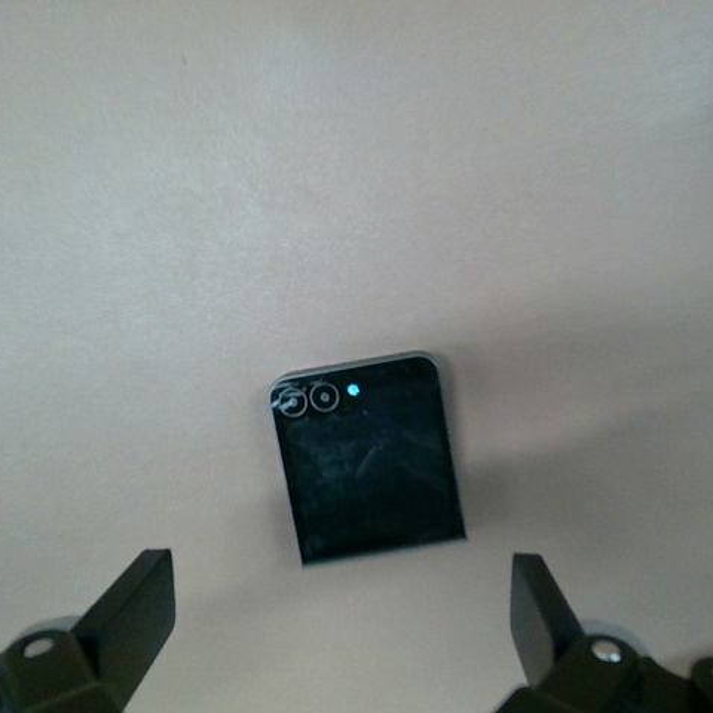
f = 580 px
In the direction the fingers point, how far is the small black phone ahead of the jaws?
Options: 3 inches | 2 inches
3 inches
To line the hand up with the small black phone, how far left or right, and how far up or down?
Options: right: 0 inches, up: 1 inch | right: 0 inches, down: 1 inch
right: 0 inches, up: 1 inch
